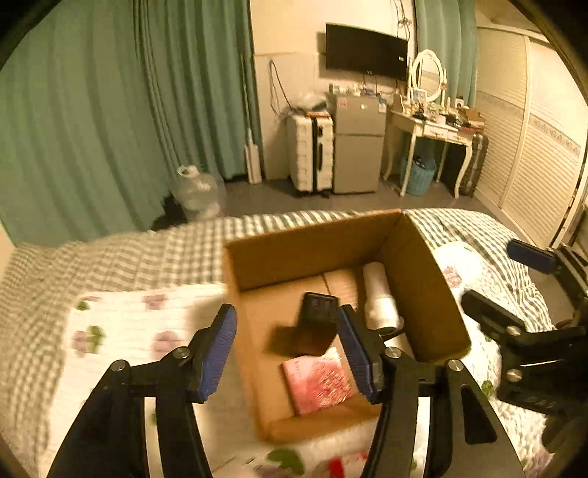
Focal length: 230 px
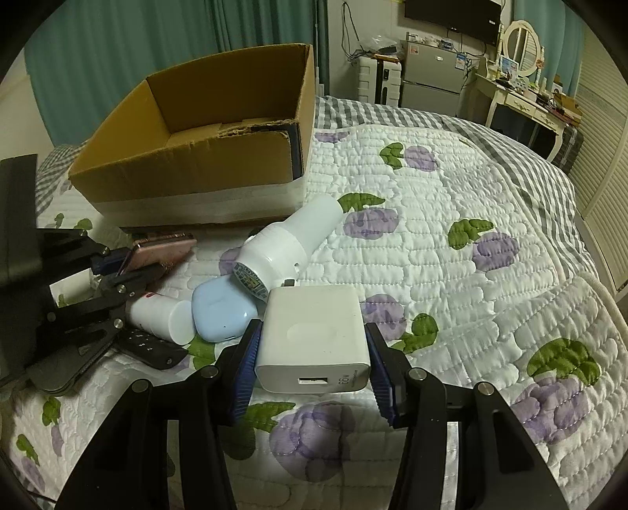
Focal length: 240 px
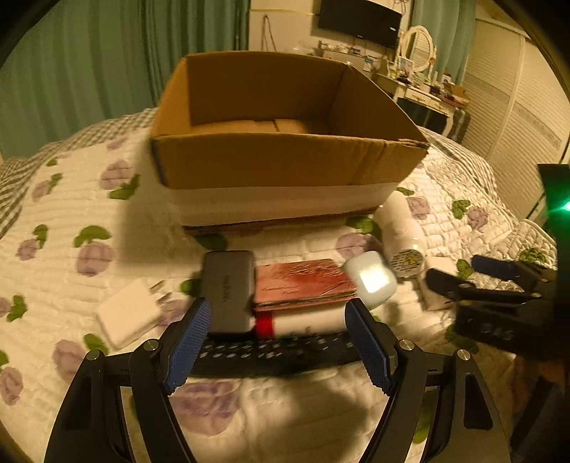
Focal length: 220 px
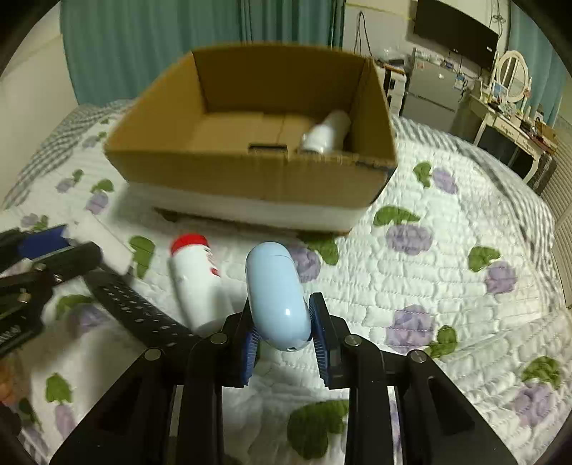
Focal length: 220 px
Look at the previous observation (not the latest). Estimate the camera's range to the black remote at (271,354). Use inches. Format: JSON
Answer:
{"value_in": 4.9}
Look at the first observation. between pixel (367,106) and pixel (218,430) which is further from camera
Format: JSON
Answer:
{"value": "pixel (367,106)"}
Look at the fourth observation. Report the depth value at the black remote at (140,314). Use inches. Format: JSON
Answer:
{"value_in": 4.9}
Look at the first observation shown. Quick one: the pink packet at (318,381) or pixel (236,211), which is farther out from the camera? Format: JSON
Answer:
{"value": "pixel (236,211)"}
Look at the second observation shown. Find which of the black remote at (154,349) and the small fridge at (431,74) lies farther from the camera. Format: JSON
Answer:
{"value": "small fridge"}
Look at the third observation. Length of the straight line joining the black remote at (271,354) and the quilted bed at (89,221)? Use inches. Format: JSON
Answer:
{"value_in": 9.1}
